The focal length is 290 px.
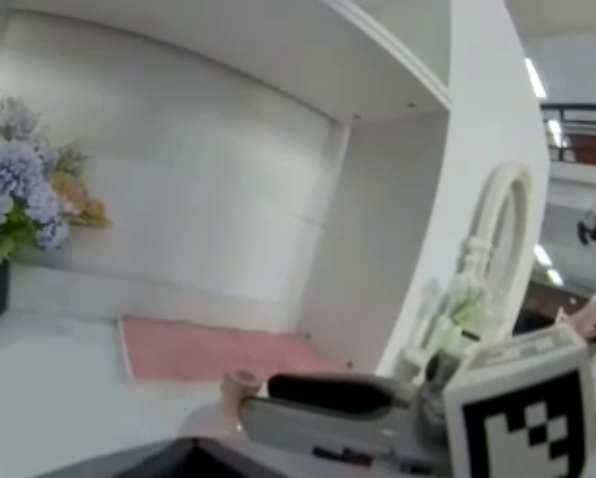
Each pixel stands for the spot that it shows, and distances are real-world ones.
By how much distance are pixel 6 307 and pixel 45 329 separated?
3.45 inches

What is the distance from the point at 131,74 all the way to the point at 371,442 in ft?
1.779

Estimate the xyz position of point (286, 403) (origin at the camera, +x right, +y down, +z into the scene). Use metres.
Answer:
(-0.002, 0.099, 0.167)

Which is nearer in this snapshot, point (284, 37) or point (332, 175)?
point (284, 37)

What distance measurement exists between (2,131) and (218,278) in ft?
1.366

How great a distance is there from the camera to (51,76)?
0.325 meters

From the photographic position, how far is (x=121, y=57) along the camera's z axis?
0.389m

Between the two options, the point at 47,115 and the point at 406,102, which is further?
the point at 406,102

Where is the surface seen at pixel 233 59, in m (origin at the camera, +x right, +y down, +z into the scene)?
(-0.086, -0.307, 0.473)

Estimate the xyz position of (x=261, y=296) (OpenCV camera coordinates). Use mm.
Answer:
(-71, 115, 595)

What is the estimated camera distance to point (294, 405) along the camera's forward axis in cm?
16.5

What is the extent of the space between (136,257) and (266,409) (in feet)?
1.240

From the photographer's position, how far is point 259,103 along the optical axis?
1.786 ft

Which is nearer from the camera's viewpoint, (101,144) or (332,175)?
(101,144)

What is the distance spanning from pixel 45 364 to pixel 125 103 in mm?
407

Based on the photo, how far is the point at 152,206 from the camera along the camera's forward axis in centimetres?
44.5

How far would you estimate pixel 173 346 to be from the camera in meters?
0.378

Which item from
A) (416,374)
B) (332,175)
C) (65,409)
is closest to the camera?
(65,409)

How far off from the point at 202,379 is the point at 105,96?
45.2cm

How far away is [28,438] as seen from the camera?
13.1cm

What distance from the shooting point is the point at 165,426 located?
231 mm

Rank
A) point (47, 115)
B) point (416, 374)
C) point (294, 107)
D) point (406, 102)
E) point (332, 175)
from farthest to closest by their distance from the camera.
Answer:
point (416, 374) > point (332, 175) > point (294, 107) > point (406, 102) > point (47, 115)

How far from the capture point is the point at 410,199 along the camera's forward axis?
1.723ft
